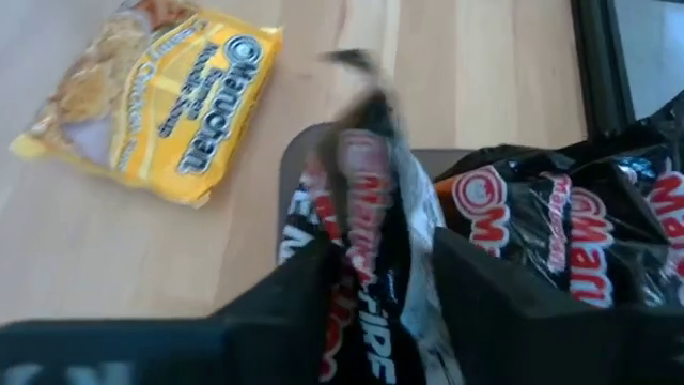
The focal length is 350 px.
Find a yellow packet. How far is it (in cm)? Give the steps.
Position in the image: (143, 117)
Edges: (70, 68), (247, 122)
Size in pixels = √((247 - 70)² + (122 - 68)²) = 185 px
Actual size ≈ 10.8 cm
Depth = focal length × actual size / size in pixels = 350 × 10.8 / 185 = 20.4 cm
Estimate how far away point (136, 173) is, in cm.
19.3
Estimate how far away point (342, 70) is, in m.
0.26
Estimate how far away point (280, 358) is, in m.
0.06
